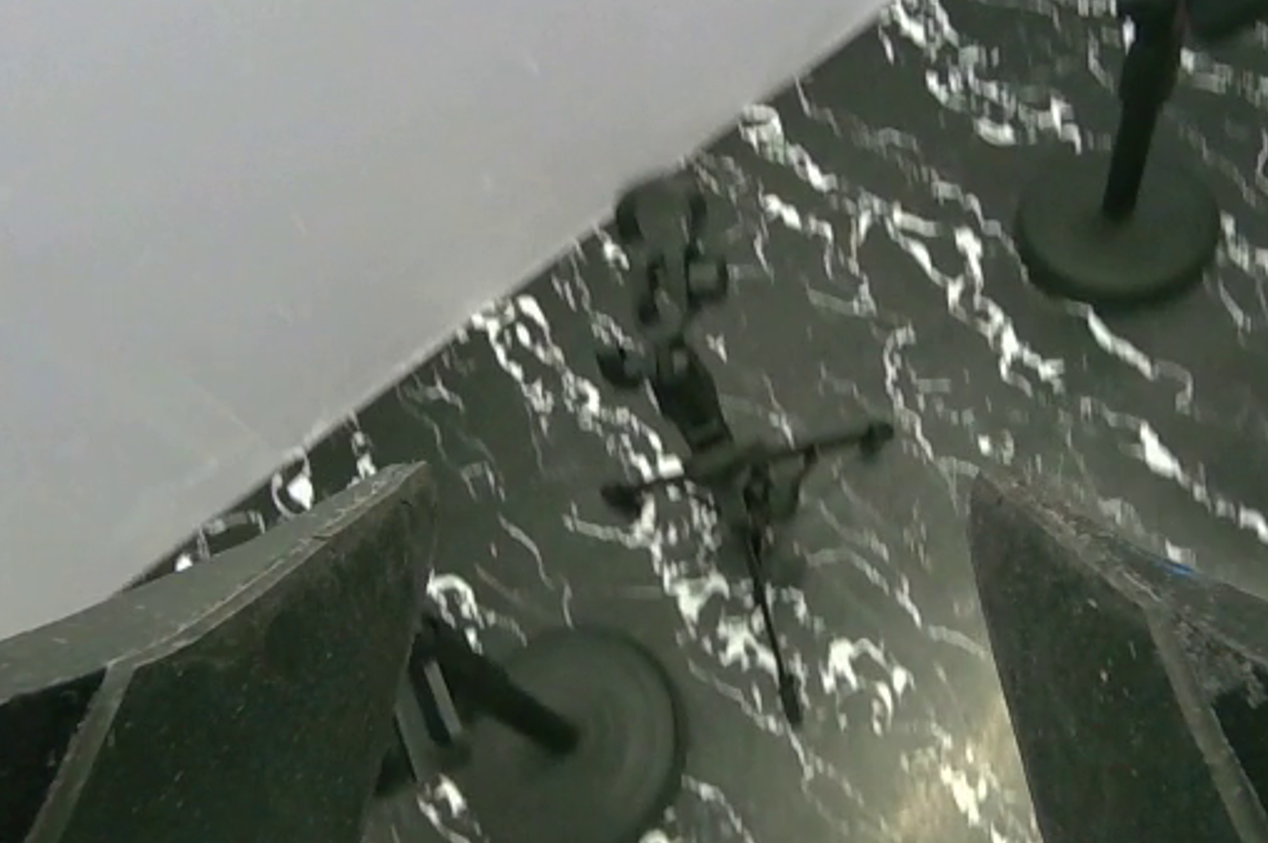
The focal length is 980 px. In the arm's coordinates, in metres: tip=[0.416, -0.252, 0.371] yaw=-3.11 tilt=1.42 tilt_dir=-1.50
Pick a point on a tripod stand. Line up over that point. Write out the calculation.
Tripod stand: pixel (672, 213)
Going straight down, the gripper lands at: (859, 803)
Gap right in the image ≈ -0.036 m
Gap up in the image ≈ 0.157 m
Image right, in the arm's axes = (cos(yaw), sin(yaw)) = (cos(-3.11), sin(-3.11)) = (-1.000, -0.032)
Image up, in the arm's axes = (-sin(yaw), cos(yaw)) = (0.032, -1.000)
Move = gap right × image right + gap up × image up = -0.036 × (-1.000, -0.032) + 0.157 × (0.032, -1.000) = (0.041, -0.156) m
Goal = tip + move = (0.416, -0.252) + (0.041, -0.156) = (0.457, -0.408) m
Distance to move = √(0.041² + (-0.156)²) = 0.161 m
Lined up to begin with (within 0.02 m)? 0.161 ≥ 0.02, so no
